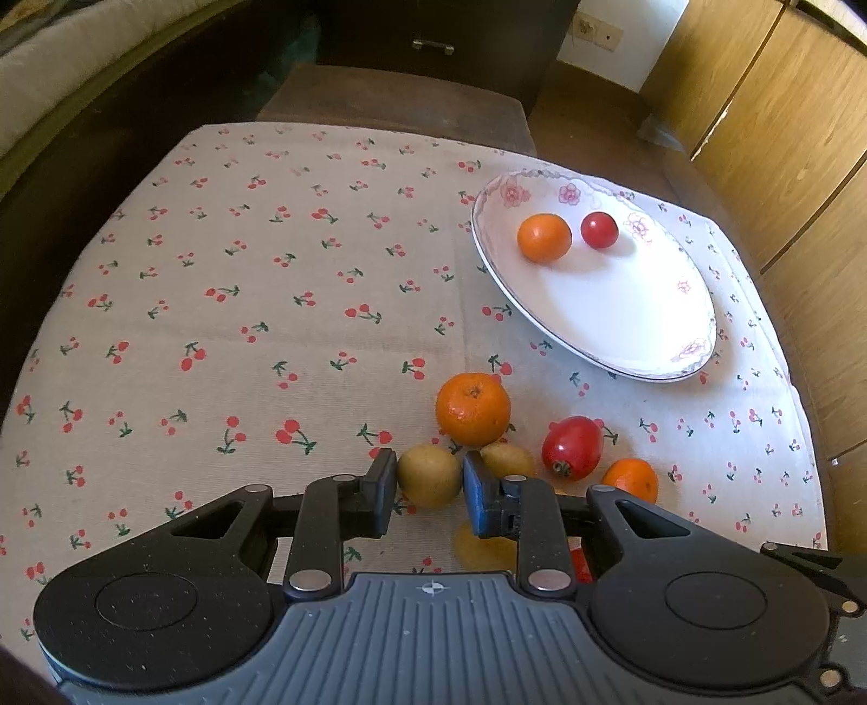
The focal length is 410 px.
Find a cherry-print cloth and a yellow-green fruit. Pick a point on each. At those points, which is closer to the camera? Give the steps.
Cherry-print cloth: at (244, 304), depth ≈ 20.3 cm
Yellow-green fruit: at (429, 475), depth ≈ 14.3 cm
Compare the depths: 14.3 < 20.3
Closer: yellow-green fruit
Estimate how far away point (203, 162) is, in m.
0.262
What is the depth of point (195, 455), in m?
0.159
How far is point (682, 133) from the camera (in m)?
0.866
